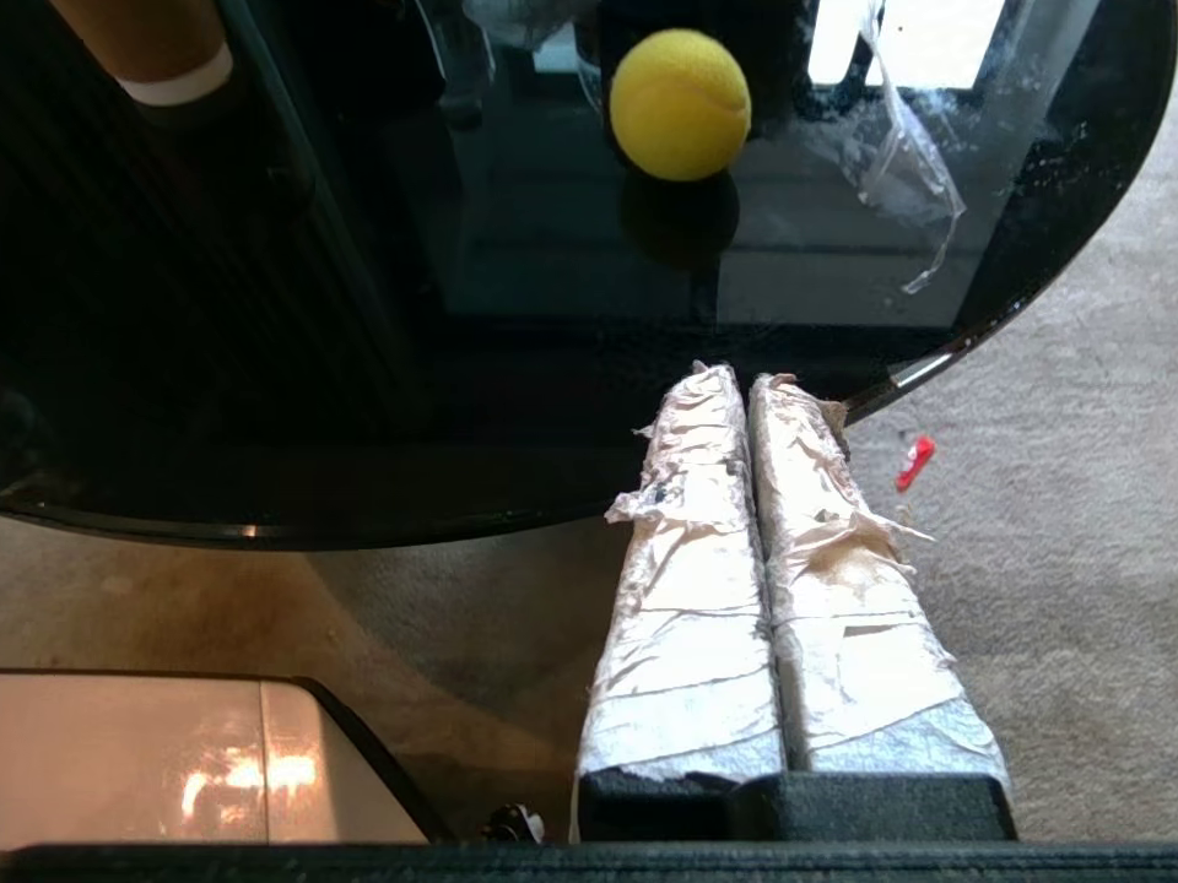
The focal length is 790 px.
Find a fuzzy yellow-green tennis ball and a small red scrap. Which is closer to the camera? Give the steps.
Fuzzy yellow-green tennis ball: at (680, 90), depth ≈ 34.1 cm
Small red scrap: at (920, 451), depth ≈ 80.5 cm
Compare the depths: 34.1 < 80.5
Closer: fuzzy yellow-green tennis ball
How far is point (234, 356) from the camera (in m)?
0.336
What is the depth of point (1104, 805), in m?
0.643
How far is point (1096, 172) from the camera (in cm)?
39.7
